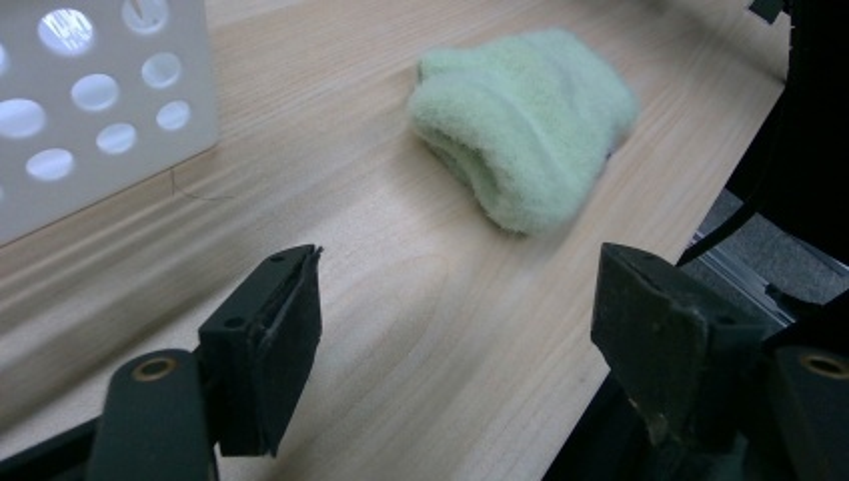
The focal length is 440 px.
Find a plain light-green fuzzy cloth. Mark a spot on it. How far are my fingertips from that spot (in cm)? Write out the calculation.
Where the fingertips would meet: pixel (461, 269), depth ~ 11.4 cm
Plain light-green fuzzy cloth: pixel (555, 109), depth ~ 16.6 cm
Ahead = object depth - fingertip depth = 16.6 - 11.4 = 5.2 cm
Right of the fingertips ~ 4.1 cm
Down from the fingertips ~ -5.8 cm
Distance = sqrt(ahead**2 + right**2 + down**2) = sqrt(5.2**2 + 4.1**2 + (-5.8)**2) = 8.8 cm
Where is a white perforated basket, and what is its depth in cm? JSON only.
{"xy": [107, 83], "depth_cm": 9.5}
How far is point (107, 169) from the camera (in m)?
0.112
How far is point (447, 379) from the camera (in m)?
0.123
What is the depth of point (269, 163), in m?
0.143
